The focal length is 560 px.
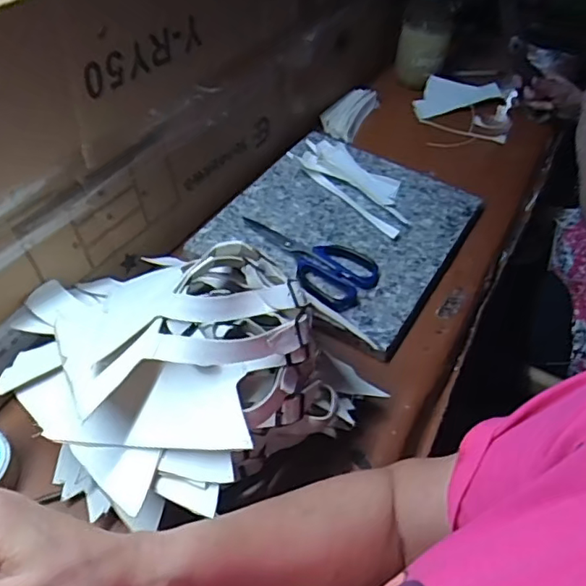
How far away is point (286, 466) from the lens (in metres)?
0.50

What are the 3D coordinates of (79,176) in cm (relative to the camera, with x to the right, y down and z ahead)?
(-19.8, -10.8, 52.1)

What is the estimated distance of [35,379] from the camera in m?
0.46

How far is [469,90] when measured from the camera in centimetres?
97.4

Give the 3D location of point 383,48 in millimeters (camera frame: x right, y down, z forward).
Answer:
(149, -405, 933)

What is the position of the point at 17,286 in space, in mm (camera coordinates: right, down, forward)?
(-248, -6, 506)

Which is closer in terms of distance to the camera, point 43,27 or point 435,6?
point 43,27

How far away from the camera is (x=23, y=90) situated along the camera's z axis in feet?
1.39

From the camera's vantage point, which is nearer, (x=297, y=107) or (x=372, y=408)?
(x=372, y=408)

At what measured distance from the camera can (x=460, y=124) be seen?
92.6 centimetres

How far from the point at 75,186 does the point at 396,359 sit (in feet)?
1.19

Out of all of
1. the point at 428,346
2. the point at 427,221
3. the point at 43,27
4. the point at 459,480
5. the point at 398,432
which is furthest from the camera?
the point at 427,221

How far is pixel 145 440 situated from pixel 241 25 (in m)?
0.44

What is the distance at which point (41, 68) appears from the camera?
0.42 metres

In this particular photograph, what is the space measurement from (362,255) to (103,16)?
365mm

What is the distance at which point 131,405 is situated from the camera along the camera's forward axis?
1.377 ft

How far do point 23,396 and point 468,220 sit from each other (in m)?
0.55

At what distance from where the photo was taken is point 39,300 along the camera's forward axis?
51.7 centimetres

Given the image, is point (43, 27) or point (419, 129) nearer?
point (43, 27)

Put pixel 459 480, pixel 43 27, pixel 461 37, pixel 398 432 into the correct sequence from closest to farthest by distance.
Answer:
pixel 459 480, pixel 43 27, pixel 398 432, pixel 461 37

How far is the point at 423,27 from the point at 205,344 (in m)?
0.75

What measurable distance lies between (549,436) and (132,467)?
0.27 meters

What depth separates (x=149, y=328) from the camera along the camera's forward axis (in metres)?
0.42
